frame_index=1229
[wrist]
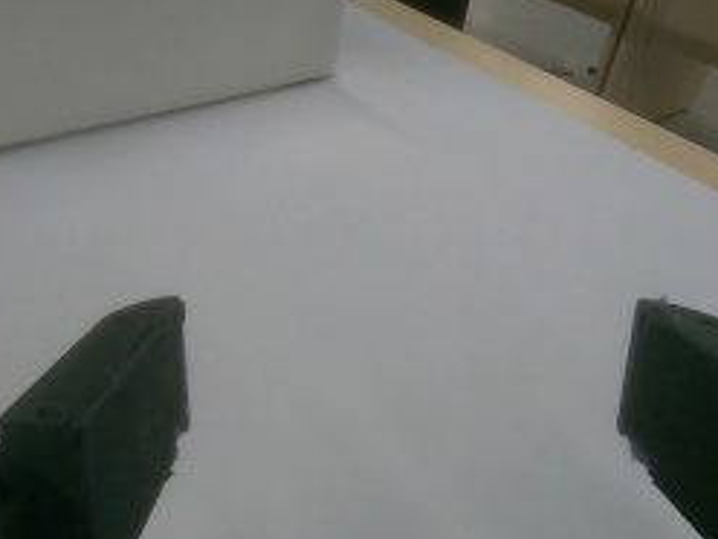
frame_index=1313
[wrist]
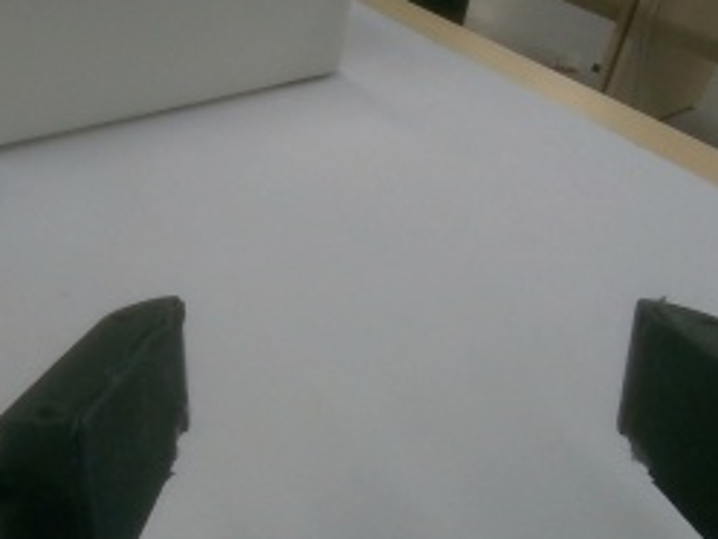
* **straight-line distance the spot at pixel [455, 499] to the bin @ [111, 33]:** 297 mm
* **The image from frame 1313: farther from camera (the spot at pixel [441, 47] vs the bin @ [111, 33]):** the spot at pixel [441, 47]
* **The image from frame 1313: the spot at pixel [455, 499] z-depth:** 210 mm
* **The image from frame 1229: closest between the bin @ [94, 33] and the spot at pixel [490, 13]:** the bin @ [94, 33]
